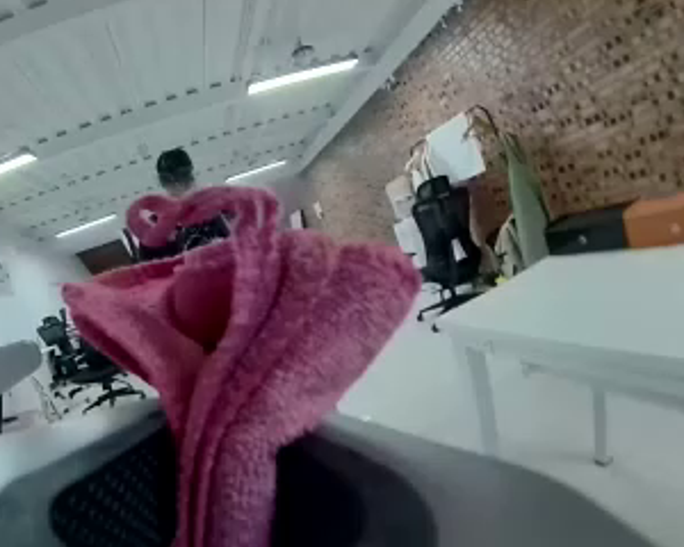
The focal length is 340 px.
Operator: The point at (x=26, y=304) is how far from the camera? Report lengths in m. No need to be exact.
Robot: About 3.76 m from the camera.
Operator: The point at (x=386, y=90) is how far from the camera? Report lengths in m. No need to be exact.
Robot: About 3.90 m from the camera.
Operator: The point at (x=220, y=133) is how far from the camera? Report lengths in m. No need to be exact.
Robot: About 4.48 m from the camera.
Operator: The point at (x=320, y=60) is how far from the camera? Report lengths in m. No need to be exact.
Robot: About 3.57 m from the camera.
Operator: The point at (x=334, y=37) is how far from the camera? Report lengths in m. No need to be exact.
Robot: About 3.19 m from the camera.
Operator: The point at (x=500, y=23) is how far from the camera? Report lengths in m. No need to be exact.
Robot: About 2.39 m from the camera.
